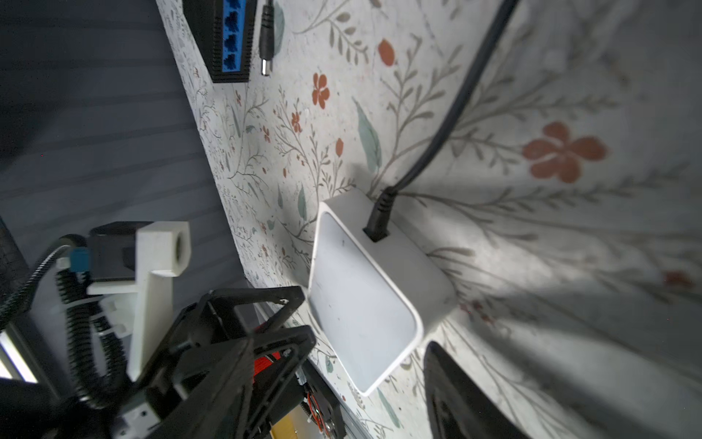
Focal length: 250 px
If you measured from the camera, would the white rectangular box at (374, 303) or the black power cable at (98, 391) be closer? white rectangular box
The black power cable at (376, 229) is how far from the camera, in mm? 102
